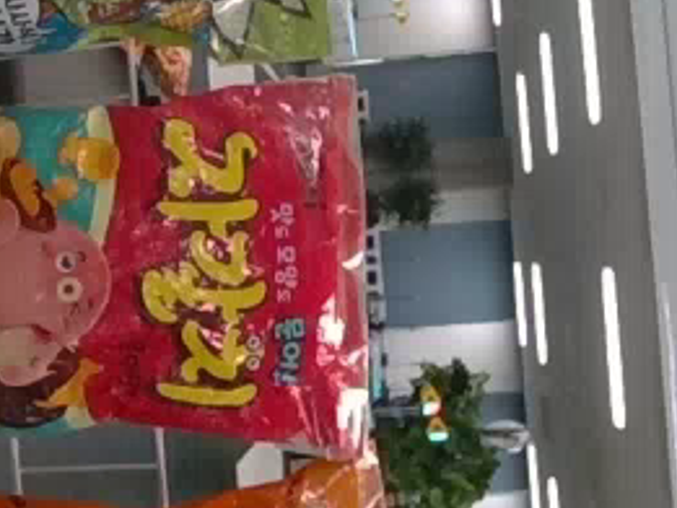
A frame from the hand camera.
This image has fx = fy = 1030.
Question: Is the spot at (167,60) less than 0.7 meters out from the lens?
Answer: No.

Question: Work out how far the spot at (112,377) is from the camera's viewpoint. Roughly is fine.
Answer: Roughly 0.43 meters.

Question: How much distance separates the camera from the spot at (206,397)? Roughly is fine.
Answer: Its depth is about 0.44 meters.

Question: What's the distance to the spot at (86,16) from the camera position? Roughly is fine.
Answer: I'd say 0.45 meters.

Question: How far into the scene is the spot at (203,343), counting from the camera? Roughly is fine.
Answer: It's 0.44 meters away.

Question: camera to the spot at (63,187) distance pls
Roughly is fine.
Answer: 0.43 meters.

